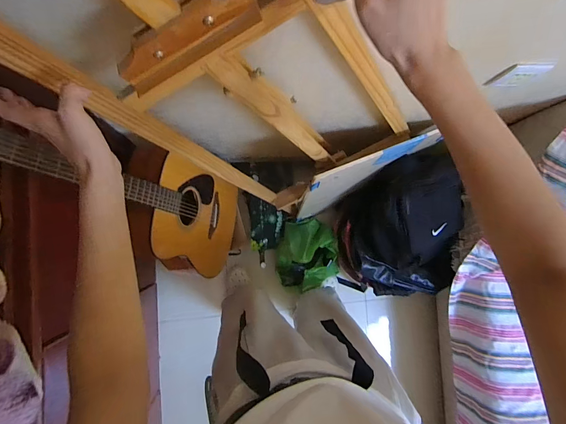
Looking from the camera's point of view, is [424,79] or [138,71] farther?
[138,71]

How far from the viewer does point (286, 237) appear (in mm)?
1285

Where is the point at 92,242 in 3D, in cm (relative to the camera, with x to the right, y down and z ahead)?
(-18.9, 3.0, 32.5)

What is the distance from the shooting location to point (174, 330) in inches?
51.43

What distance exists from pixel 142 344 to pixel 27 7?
0.45 meters

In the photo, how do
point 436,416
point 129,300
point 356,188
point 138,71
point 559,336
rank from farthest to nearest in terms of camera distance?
point 436,416 > point 356,188 > point 138,71 > point 129,300 > point 559,336

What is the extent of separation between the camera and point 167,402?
1271mm

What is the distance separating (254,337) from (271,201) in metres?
0.51

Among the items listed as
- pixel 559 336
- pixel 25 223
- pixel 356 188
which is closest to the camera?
pixel 559 336

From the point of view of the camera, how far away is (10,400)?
430 millimetres

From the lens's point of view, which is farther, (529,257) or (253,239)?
(253,239)

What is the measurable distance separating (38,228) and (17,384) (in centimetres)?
23.9

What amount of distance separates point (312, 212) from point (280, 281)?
1.011ft

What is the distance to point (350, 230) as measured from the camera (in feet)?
4.03

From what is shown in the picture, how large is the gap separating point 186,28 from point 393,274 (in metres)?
1.05

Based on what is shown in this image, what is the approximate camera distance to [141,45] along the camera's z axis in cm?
36.5

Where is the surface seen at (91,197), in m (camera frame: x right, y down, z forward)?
(-0.192, -0.014, 0.330)

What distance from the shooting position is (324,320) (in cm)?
74.4

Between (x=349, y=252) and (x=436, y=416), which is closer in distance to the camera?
(x=349, y=252)

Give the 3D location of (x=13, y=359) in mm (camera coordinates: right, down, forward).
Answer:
(-363, 199, 447)

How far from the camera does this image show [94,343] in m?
0.31

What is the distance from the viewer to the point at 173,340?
51.33 inches

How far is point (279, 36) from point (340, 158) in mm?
523
